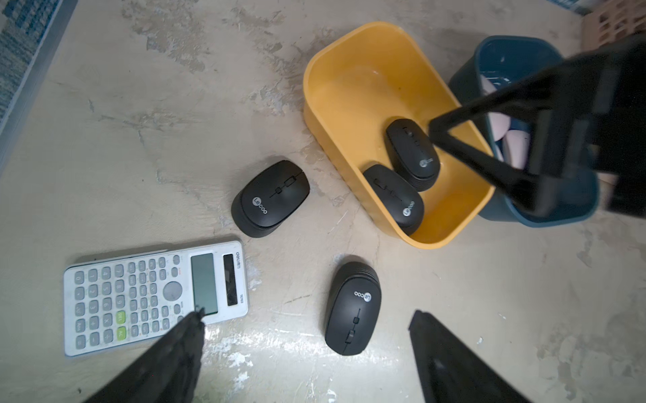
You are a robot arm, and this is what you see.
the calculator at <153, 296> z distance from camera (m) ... 0.23
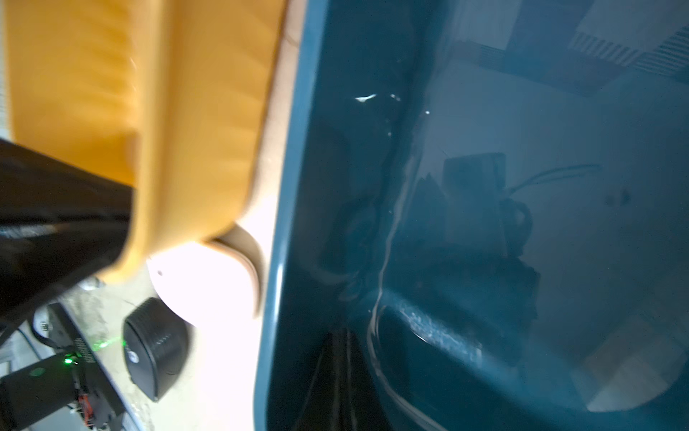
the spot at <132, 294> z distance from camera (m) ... 0.25
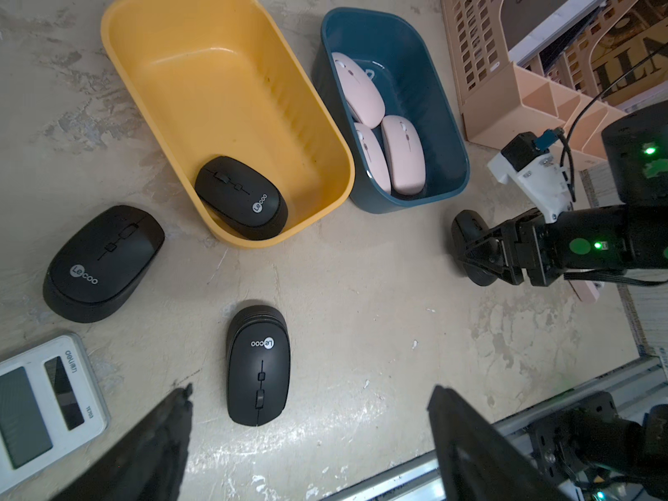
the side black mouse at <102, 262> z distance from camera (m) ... 0.22
